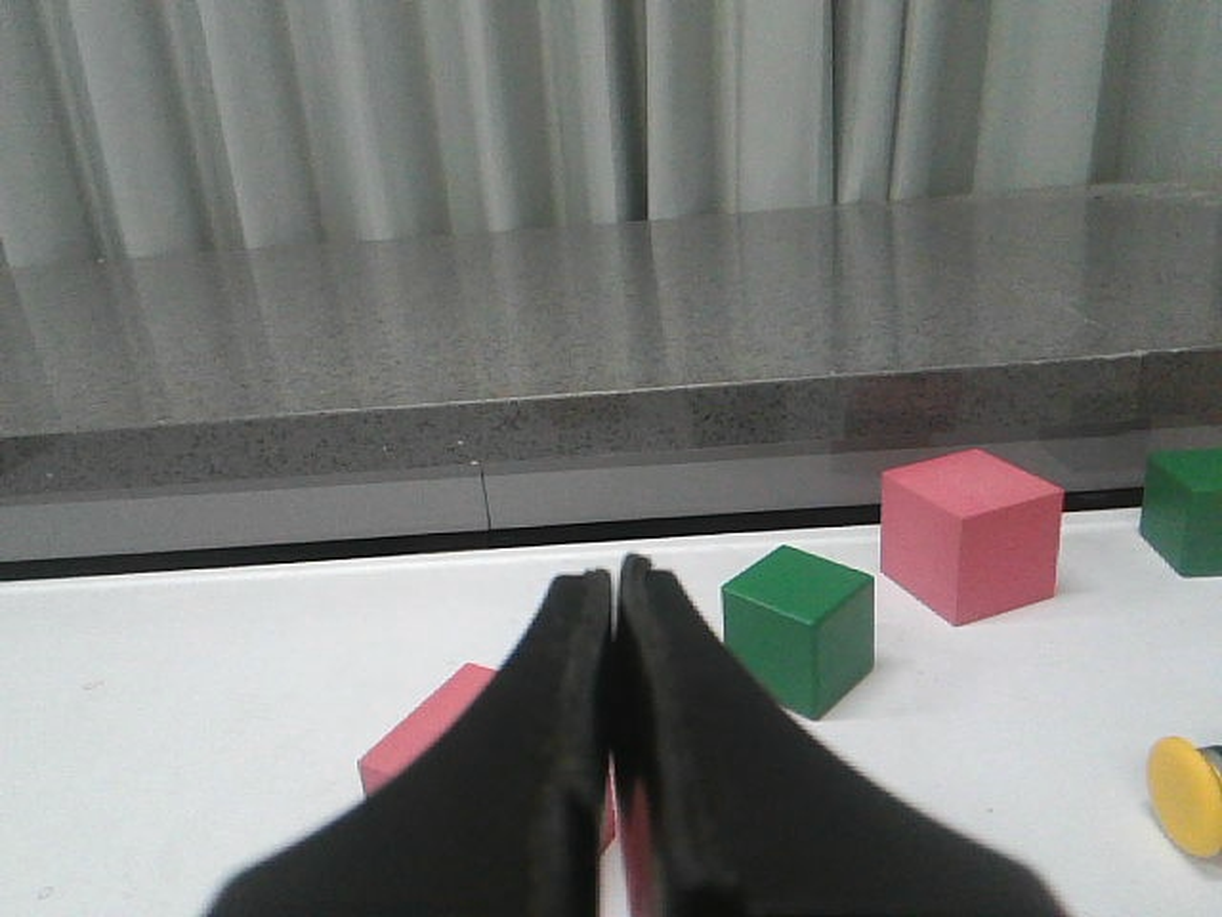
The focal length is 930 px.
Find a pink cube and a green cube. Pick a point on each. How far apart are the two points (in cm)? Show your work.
Pink cube: at (969, 520), depth ≈ 44.1 cm
Green cube: at (799, 610), depth ≈ 39.7 cm
Difference in the image plane ≈ 9.4 cm
Depth difference = 44.1 - 39.7 = 4.4 cm
Straight-line distance = √(difference in the image plane² + depth difference²) = √(9.4² + 4.4²) = 10.4 cm
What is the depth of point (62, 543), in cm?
58.4
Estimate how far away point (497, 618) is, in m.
0.503
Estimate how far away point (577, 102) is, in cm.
112.1
